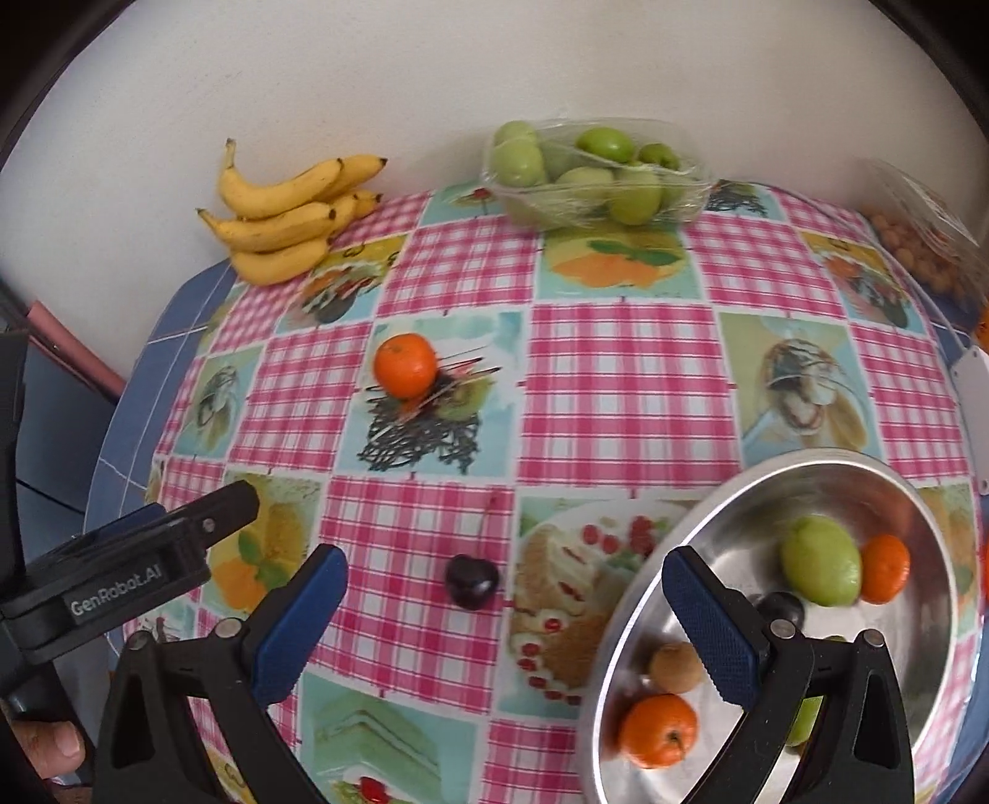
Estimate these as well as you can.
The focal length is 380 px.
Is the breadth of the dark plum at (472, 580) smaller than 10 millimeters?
no
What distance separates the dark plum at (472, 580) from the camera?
16.8 centimeters
